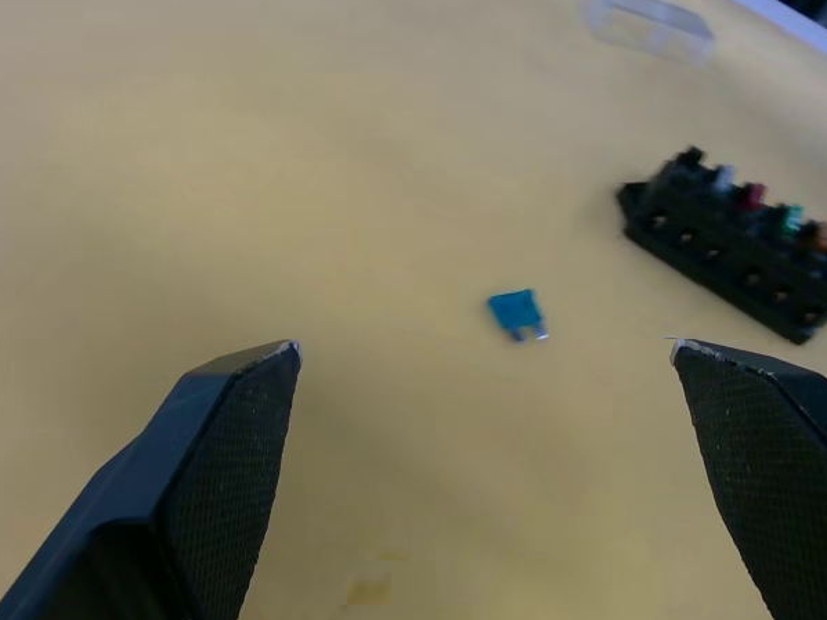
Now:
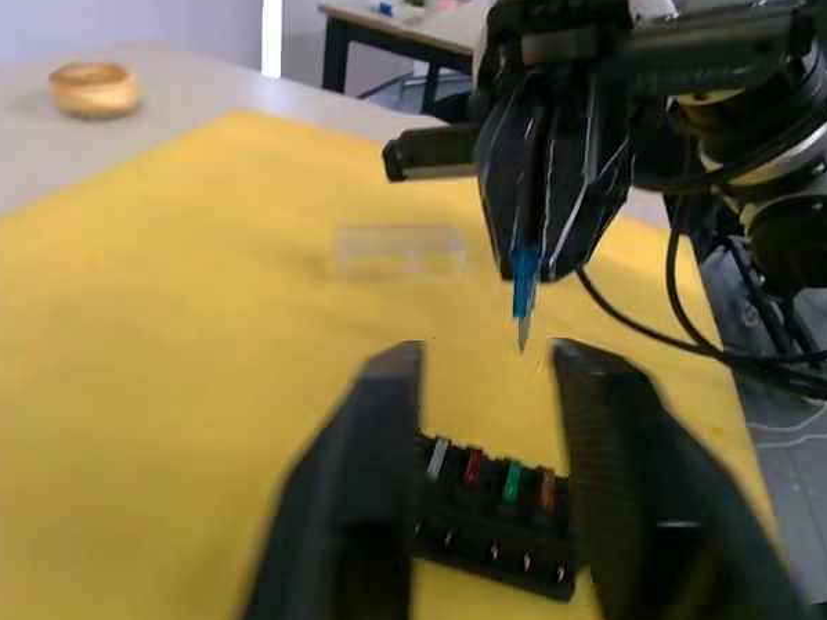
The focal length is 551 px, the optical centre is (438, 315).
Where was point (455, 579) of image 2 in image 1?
[700, 301]
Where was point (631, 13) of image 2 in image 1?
out of view
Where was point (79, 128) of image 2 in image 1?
out of view
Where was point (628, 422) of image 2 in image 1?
on the gripper
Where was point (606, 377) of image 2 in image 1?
on the gripper
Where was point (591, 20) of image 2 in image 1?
out of view
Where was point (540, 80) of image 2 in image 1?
out of view
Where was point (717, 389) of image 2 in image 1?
out of view
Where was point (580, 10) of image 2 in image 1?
out of view
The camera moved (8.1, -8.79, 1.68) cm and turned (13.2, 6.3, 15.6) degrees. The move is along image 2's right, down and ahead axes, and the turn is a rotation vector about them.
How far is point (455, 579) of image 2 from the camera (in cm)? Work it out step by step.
In image 1: (700, 301)
Lens distortion: small
Without the rotation = (700, 301) rotated by (-13.2, -6.3, -15.6) degrees = (635, 366)
Parallax in y = 366 − 579 = -213 px
Pixels from centre = 366 − 315 = 51 px
Depth = (focal length × move down − pixels from centre × move ahead) ÷ parallax = (551 × (-8.79) − 51 × 1.68) ÷ (-213) = (-4843.29 − 85.68) ÷ (-213) = -4928.97 ÷ (-213) = 23.1 cm
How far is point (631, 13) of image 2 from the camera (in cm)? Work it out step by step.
In image 1: out of view, so can't triangulate
Depth ≈ 14.5 cm
